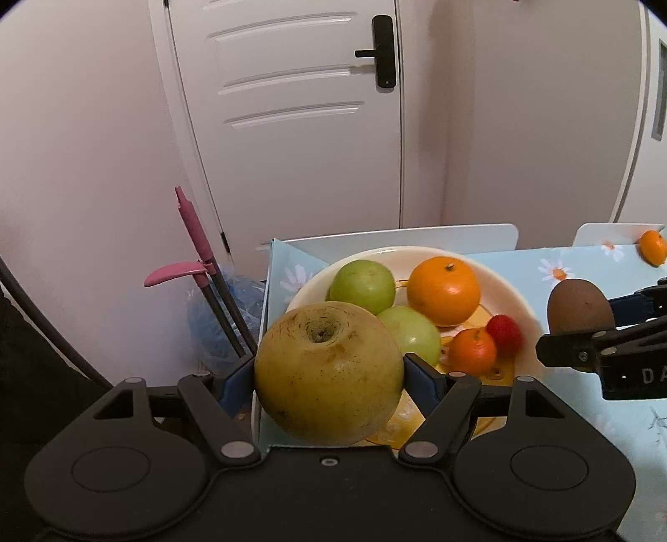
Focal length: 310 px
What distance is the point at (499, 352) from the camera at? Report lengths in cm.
approx. 21.1 cm
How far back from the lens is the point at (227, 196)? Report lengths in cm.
approx. 119.5 cm
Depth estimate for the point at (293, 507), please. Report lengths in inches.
approx. 1.7 in
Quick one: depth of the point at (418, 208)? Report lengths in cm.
approx. 129.4 cm
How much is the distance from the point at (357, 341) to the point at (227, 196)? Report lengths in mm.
approx. 1208 mm
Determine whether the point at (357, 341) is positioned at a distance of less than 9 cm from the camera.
no
